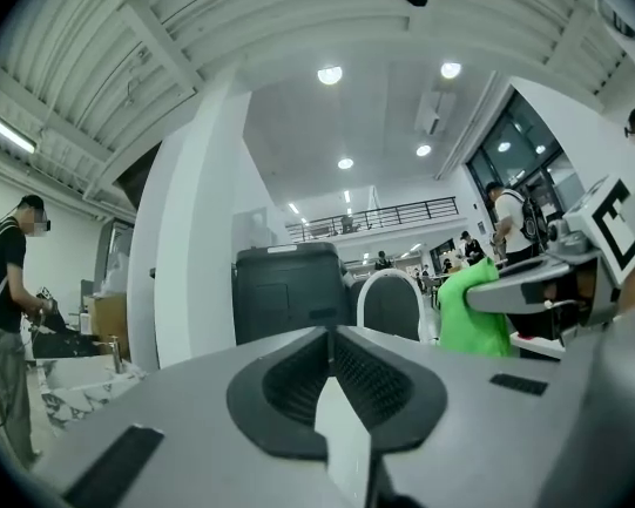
Estimate the camera's range to point 454,329. [feet]
=> 0.5ft
How far would I have to move to get from point 385,230 to point 454,329 in a straight line (feet)?
=> 20.0ft
How far does the camera sit from point 350,170 (feet)?
=> 18.3ft
